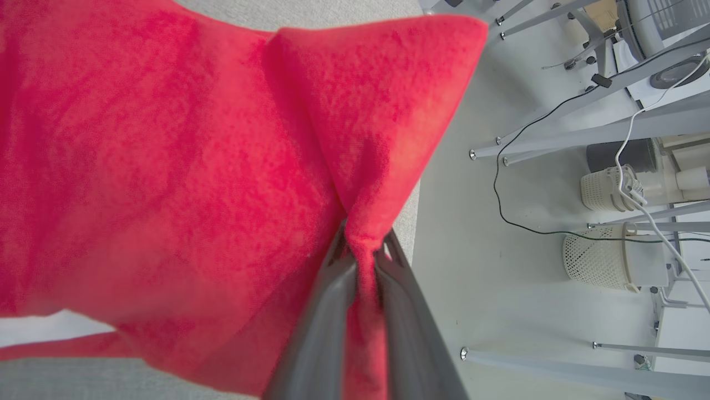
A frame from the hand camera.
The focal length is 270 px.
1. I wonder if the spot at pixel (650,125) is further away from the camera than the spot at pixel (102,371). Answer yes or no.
yes
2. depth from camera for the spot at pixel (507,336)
1081 mm
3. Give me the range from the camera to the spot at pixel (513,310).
1115 mm
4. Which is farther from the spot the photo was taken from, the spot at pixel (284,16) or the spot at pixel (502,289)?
the spot at pixel (502,289)
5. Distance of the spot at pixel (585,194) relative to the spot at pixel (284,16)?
1941 mm
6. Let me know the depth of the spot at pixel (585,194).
1543 mm
